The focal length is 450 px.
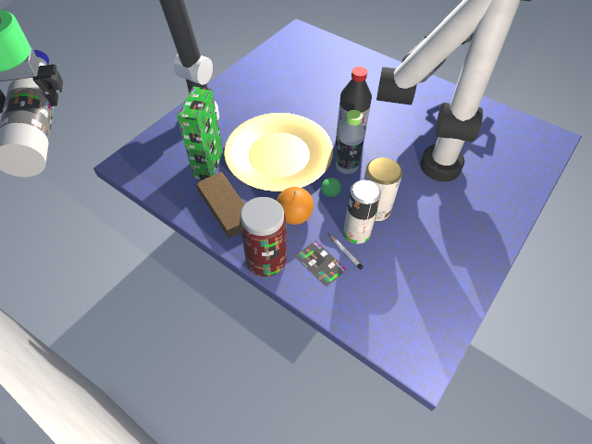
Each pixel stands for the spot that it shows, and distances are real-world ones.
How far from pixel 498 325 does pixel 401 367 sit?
1095 millimetres

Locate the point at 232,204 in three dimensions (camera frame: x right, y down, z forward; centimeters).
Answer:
(-12.6, -3.4, 88.6)

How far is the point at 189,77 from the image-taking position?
0.945 meters

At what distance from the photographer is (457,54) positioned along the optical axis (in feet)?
8.617

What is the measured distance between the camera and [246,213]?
0.725m

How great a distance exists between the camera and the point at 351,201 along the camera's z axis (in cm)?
78.3

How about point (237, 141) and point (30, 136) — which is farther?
point (237, 141)

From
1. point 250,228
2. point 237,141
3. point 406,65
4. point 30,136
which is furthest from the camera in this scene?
point 237,141

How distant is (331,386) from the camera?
1.522 m

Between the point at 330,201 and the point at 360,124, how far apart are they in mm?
165

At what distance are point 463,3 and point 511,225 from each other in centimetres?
42.8

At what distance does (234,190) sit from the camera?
908mm

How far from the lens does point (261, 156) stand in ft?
3.268

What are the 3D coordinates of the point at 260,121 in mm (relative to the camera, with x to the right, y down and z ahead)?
(-84, -235, 1046)

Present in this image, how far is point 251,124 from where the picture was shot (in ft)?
3.410

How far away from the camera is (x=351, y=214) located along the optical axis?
31.58 inches

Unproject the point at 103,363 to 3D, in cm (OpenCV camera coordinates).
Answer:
(-67.5, 49.3, 155.8)

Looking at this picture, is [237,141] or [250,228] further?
[237,141]

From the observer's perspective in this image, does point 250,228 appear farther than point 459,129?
No

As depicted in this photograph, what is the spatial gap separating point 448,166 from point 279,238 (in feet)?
1.398

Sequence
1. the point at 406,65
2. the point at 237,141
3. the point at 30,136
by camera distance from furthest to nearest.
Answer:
the point at 237,141, the point at 406,65, the point at 30,136

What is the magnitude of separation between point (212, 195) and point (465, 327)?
0.531m

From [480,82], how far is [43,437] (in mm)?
794
